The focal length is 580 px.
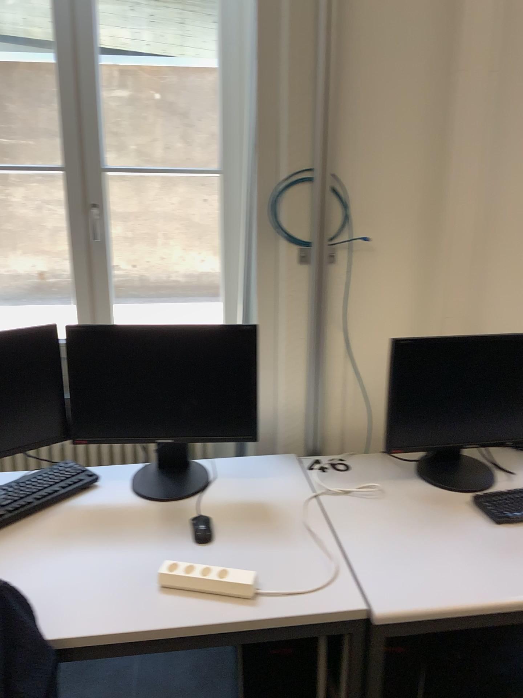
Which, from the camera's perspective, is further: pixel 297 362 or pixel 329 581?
pixel 297 362

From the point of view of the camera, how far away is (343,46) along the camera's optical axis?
1.82 metres

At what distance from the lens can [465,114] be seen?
188 cm

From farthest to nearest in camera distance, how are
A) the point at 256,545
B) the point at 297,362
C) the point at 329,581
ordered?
the point at 297,362 → the point at 256,545 → the point at 329,581

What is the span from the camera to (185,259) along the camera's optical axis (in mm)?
4277

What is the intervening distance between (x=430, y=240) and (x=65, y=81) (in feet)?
4.93

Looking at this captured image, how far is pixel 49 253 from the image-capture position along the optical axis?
13.8 feet

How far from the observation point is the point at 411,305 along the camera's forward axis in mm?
2080

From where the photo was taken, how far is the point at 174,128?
161 inches

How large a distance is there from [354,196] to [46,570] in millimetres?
1444

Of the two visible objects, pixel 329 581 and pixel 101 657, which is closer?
pixel 101 657

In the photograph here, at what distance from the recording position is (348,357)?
82.2 inches

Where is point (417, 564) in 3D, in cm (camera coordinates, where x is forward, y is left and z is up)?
(143, -39, -55)

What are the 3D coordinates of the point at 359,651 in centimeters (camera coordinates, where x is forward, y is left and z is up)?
(132, -23, -71)

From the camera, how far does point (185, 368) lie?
1711mm

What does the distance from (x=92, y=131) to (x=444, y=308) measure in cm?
151

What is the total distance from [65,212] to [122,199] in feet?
6.47

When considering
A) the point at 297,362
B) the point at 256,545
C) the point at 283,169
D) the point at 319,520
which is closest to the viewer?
the point at 256,545

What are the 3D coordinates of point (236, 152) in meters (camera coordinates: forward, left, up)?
(2.32, 0.09, 0.76)

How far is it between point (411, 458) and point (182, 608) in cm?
101

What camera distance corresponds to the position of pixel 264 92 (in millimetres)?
1852

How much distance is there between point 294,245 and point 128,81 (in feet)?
8.80
